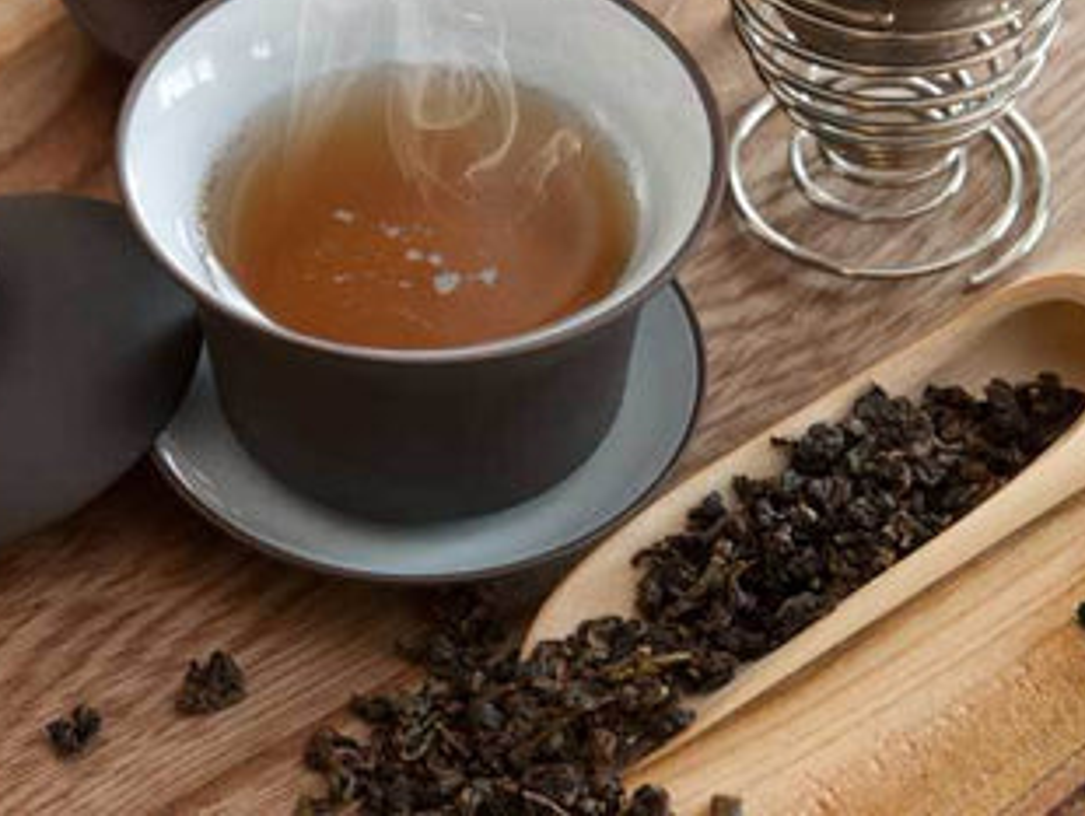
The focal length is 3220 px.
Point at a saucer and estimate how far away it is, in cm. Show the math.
Location: (477, 537)
Opposite edges: (204, 516), (687, 432)
Span in pixels = √((687 − 204)² + (516 − 432)²) = 490 px
Actual span ≈ 8.1 cm
Distance from the camera = focal length × actual span ÷ span in pixels = 3220 × 8.1 ÷ 490 = 53.2 cm
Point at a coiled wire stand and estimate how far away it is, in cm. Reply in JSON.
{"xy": [890, 96], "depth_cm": 58.0}
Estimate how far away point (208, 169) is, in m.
0.54
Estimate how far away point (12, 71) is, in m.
0.62
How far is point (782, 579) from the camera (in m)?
0.53
